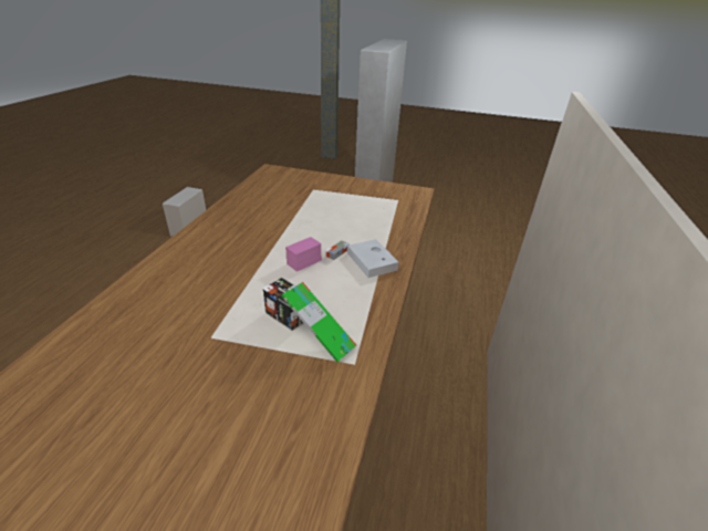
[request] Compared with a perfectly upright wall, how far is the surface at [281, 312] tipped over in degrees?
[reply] 0
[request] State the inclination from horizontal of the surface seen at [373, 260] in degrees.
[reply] 0
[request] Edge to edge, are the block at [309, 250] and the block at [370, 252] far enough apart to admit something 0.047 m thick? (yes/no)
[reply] yes
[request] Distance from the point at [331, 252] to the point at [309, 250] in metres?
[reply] 0.064
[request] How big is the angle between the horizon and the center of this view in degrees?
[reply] 35
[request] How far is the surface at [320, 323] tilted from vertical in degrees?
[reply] 62
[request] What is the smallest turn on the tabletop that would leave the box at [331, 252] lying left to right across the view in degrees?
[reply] 54
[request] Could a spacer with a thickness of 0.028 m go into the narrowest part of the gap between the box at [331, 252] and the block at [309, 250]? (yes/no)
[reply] no
